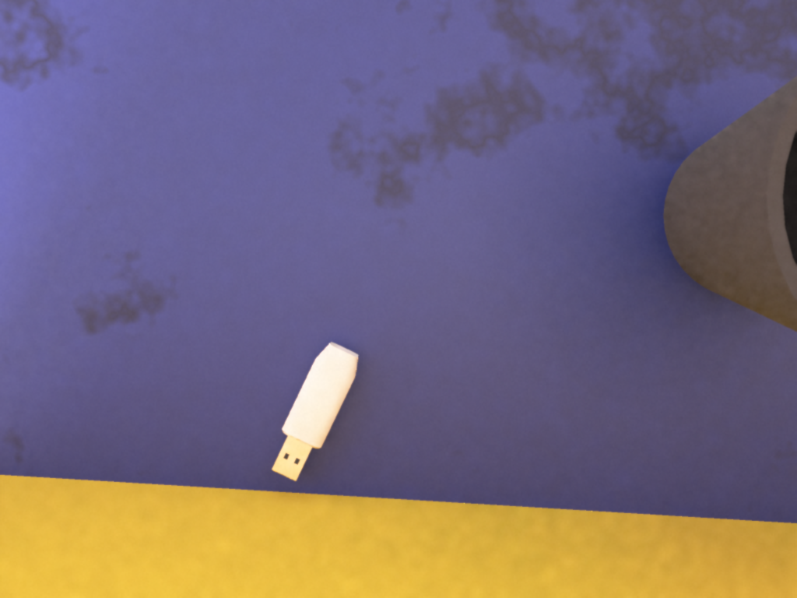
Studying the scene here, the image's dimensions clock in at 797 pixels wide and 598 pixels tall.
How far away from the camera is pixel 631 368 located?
0.986 feet

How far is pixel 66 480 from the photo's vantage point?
0.301 m

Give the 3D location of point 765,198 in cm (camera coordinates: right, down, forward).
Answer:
(7.0, -1.9, 18.6)

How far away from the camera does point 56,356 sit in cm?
30.1

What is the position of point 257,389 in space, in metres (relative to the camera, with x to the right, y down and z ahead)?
(-0.044, 0.028, 0.301)

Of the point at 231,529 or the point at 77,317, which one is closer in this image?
the point at 231,529

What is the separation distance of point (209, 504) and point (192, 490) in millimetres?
17

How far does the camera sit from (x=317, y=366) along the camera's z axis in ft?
0.947

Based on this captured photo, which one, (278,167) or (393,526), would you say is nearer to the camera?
(393,526)

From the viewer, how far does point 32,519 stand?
25.9 cm

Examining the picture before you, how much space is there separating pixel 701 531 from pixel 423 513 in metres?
0.082

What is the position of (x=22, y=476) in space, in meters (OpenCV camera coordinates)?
(-0.117, 0.055, 0.303)

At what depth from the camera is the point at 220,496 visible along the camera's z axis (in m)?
0.293

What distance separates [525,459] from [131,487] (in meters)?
0.121

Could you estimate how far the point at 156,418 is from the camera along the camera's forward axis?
0.302m

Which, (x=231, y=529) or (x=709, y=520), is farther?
(x=709, y=520)

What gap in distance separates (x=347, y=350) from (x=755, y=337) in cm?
12.6

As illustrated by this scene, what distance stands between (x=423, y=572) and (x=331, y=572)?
0.87 inches

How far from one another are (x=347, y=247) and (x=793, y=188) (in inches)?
5.36

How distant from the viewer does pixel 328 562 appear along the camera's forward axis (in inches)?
9.40

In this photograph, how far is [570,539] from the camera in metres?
0.270
